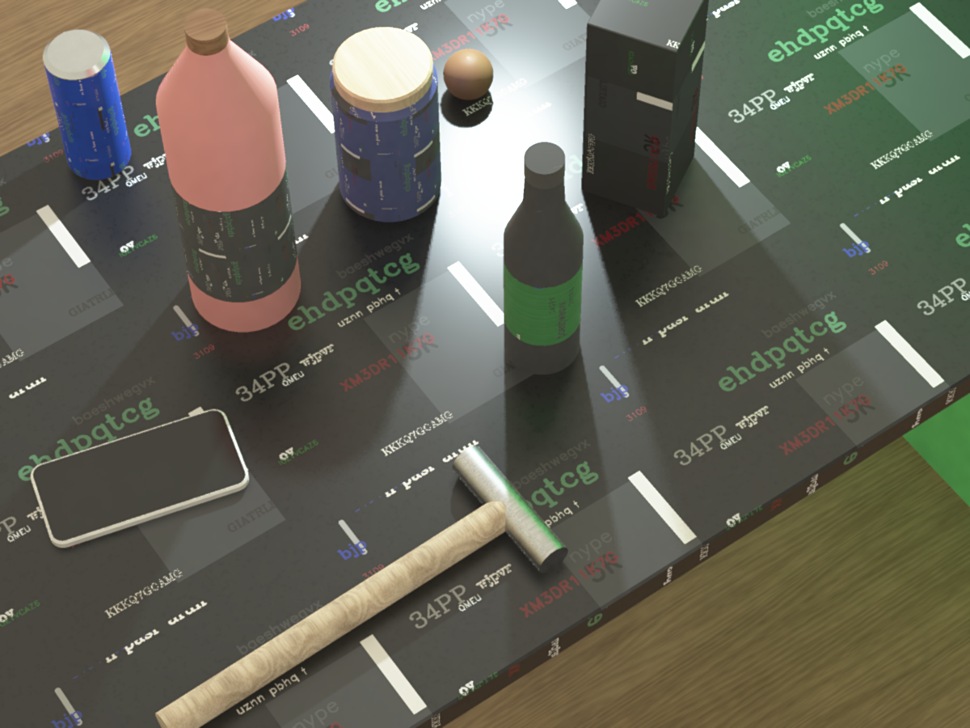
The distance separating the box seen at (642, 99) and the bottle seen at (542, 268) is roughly 18 cm.
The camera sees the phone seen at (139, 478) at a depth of 184 cm.
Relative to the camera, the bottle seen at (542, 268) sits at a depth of 179 cm.
